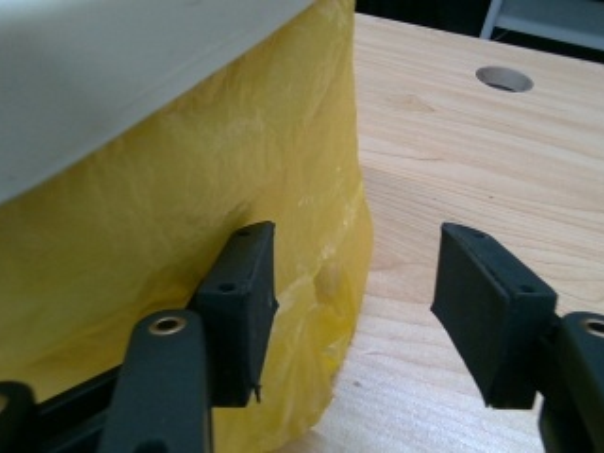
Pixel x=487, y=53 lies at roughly 39.0 cm from the camera.
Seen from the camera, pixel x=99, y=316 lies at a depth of 8.0 cm.
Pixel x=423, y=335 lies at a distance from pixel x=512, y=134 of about 18.9 cm.
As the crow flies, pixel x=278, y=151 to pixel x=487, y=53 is 36.7 cm.
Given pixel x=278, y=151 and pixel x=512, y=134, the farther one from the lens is pixel x=512, y=134.
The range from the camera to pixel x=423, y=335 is 17.8 cm.
